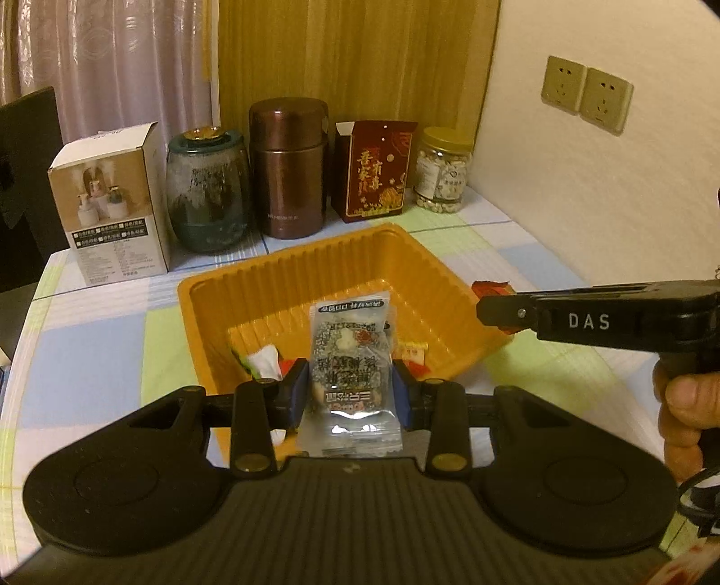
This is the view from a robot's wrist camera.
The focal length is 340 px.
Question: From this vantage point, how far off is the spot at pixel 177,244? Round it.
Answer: 47 cm

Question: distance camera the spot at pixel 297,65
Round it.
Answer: 43 cm

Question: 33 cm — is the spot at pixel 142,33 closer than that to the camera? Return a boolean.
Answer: false

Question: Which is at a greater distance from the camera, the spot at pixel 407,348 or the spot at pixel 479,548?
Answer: the spot at pixel 407,348

